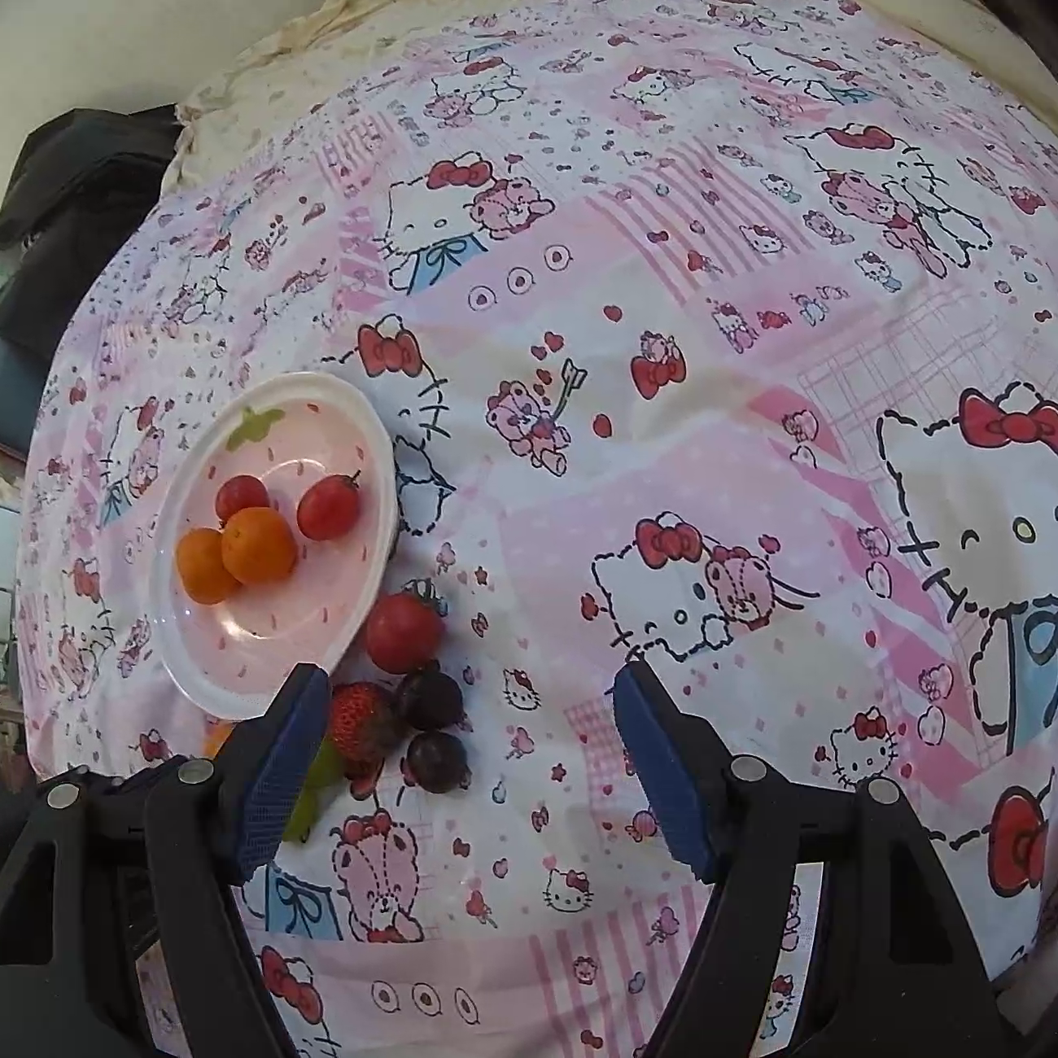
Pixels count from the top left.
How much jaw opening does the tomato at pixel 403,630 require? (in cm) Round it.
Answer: 3 cm
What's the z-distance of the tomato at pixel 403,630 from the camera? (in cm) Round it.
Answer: 20 cm
